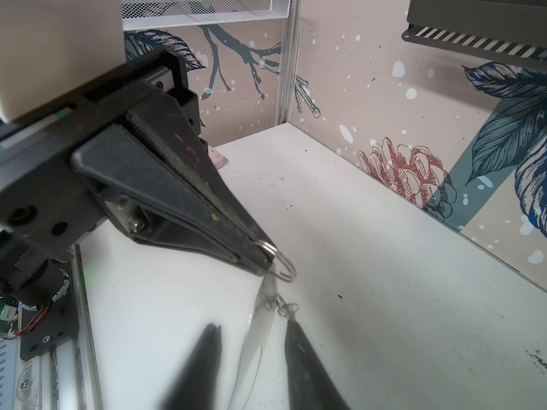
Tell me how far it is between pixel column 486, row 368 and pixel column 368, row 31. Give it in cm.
67.0 cm
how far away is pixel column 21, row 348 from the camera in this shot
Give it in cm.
31.2 cm
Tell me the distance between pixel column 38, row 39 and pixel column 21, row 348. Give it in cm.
46.4 cm
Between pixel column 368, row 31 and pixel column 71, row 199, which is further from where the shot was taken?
Pixel column 368, row 31
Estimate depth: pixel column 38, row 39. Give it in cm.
6.5 cm
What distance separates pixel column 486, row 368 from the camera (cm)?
37.8 cm
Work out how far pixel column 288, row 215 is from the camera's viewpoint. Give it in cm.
55.2 cm
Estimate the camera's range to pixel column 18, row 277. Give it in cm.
28.3 cm
